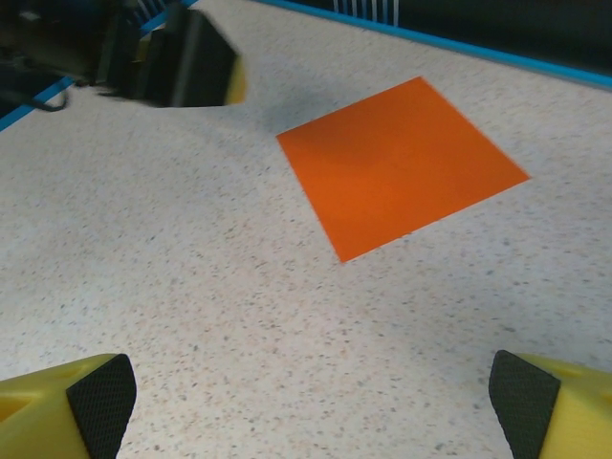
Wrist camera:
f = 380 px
How much depth separates pixel (386, 409) from the sheet at (402, 163)?
Approx. 5 in.
In this photo, does pixel (389, 154) lie less than 20 in from the point the shot was taken from? (yes/no)
Yes.
Of pixel (358, 297) and pixel (322, 28), which lies nearer to the camera?
Pixel (358, 297).
